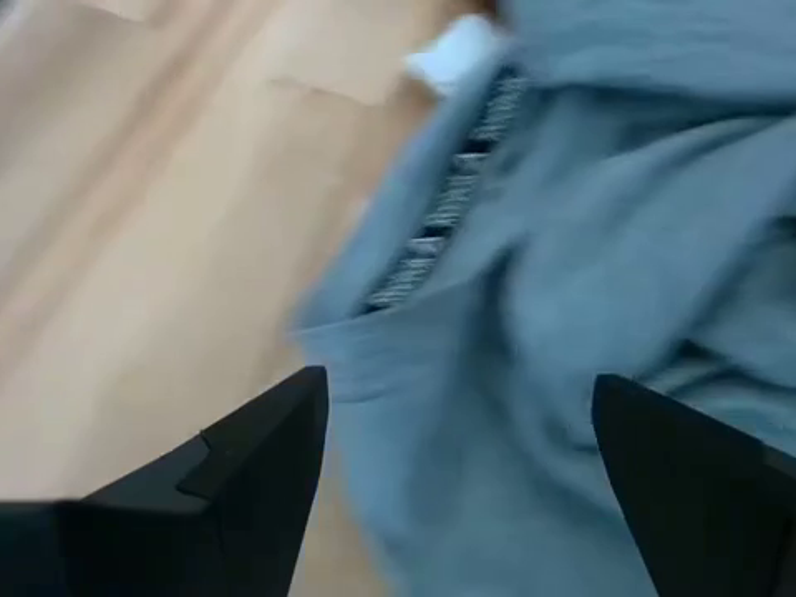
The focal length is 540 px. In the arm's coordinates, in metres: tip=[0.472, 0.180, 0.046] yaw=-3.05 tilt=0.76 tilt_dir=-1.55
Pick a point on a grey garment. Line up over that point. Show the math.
Grey garment: at (694, 249)
Going straight down, the gripper lands at: (444, 425)
Error right in the image ≈ 0.052 m
Error up in the image ≈ 0.033 m
Image right, in the arm's axes = (cos(yaw), sin(yaw)) = (cos(-3.05), sin(-3.05)) = (-0.996, -0.091)
Image up, in the arm's axes = (-sin(yaw), cos(yaw)) = (0.091, -0.996)
Move = error right * image right + error up * image up = 0.052 * (-0.996, -0.091) + 0.033 * (0.091, -0.996) = (-0.049, -0.038) m
Target = tip + move = (0.472, 0.180) + (-0.049, -0.038) = (0.423, 0.142) m
Distance to move = sqrt((-0.049)^2 + (-0.038)^2) = 0.062 m
Lined up before the move (within 0.02 m)? 0.062 >= 0.02, so no
